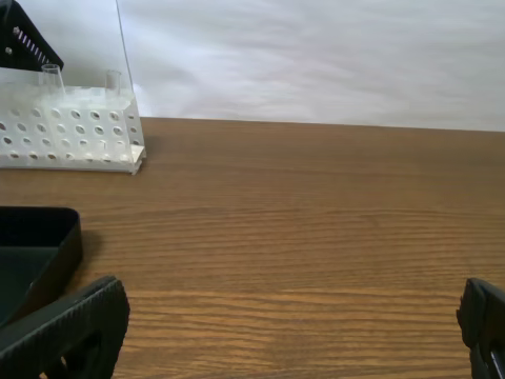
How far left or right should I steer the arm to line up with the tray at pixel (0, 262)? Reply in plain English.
Should be 27.1 centimetres left.
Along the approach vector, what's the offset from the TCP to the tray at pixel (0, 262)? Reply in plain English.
Approx. 13.4 centimetres.
